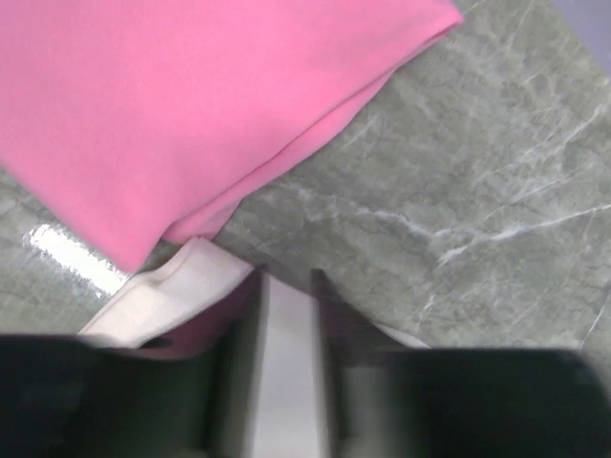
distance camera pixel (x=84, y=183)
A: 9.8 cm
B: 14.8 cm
B
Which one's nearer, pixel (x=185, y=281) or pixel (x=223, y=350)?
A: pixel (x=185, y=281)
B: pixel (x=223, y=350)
B
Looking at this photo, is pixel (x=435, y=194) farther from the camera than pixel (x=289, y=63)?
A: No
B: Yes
B
